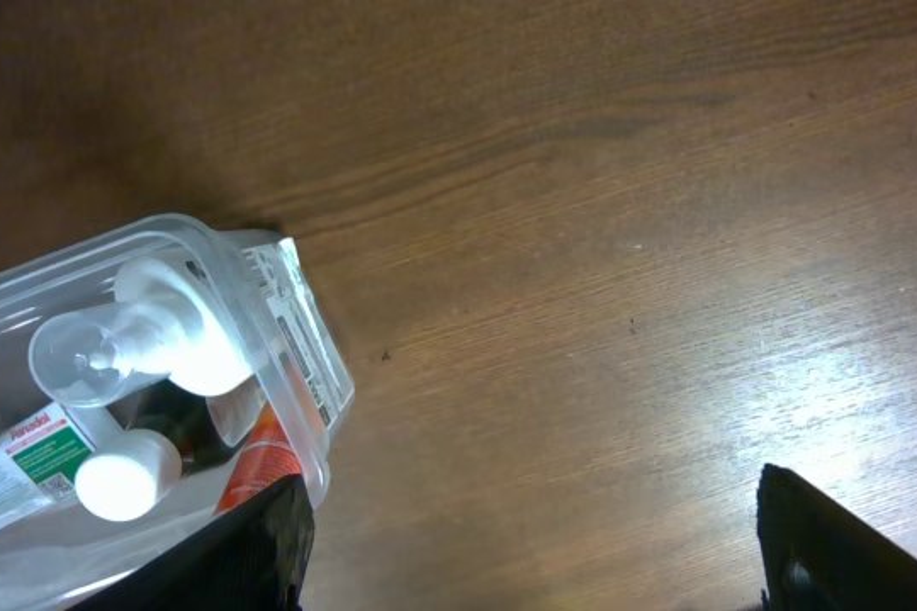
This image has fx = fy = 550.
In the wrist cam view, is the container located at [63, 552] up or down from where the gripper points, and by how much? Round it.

down by 21 cm

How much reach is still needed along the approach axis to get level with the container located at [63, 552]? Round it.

about 17 cm

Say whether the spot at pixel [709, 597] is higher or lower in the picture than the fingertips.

lower

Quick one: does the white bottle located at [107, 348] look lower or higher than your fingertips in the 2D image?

higher

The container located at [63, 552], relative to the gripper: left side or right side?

left

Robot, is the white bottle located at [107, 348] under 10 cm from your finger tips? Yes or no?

no

